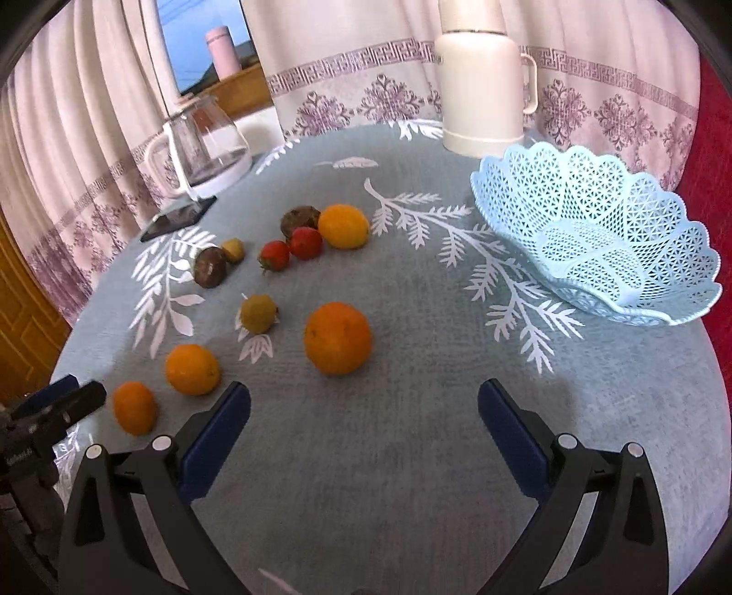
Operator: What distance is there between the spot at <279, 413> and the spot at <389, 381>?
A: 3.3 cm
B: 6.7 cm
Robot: B
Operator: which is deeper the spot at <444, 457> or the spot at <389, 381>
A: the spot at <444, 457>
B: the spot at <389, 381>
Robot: B
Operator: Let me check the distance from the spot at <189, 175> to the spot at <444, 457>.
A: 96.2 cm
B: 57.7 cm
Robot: B
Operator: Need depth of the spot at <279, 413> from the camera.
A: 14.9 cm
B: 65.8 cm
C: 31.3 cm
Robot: A
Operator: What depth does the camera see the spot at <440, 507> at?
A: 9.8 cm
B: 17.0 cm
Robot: A
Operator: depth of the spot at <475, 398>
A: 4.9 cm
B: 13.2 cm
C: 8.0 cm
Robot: B
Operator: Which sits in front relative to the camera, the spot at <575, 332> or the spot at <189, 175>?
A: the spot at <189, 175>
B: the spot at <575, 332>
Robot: B
